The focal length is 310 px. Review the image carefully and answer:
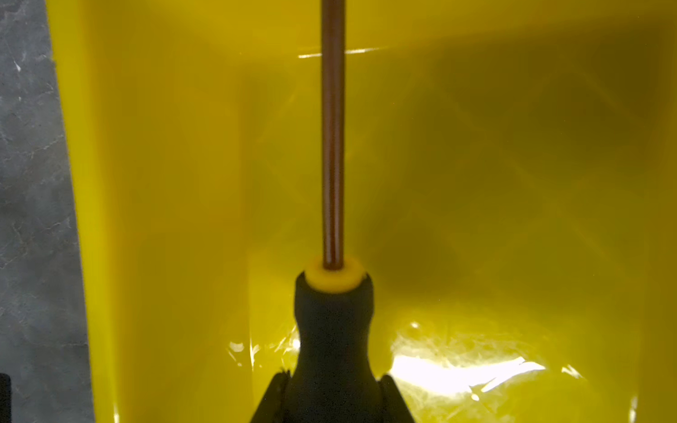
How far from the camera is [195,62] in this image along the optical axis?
10.4 cm

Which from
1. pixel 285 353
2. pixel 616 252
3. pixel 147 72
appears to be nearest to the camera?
pixel 147 72

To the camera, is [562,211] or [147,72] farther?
[562,211]

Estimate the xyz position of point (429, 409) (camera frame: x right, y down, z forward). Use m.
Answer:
(0.041, 0.083, 0.136)

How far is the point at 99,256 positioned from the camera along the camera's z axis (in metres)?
0.08

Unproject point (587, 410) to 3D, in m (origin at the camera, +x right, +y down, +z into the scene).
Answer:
(0.097, 0.073, 0.119)

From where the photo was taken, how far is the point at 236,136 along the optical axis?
13.2 centimetres

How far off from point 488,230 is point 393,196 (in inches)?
1.55

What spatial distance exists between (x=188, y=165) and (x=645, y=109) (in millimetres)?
156

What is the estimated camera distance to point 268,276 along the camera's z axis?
146 millimetres

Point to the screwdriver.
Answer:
[332, 224]

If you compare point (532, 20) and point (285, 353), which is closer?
point (532, 20)

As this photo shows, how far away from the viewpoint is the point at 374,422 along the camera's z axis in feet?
0.22

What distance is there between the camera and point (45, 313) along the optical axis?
0.20 metres

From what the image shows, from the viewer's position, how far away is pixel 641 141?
103 mm

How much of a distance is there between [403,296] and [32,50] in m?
0.24

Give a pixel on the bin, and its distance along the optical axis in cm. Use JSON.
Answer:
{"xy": [531, 178], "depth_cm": 11.4}

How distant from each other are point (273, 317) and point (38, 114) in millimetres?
177

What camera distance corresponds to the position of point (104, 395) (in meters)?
0.09
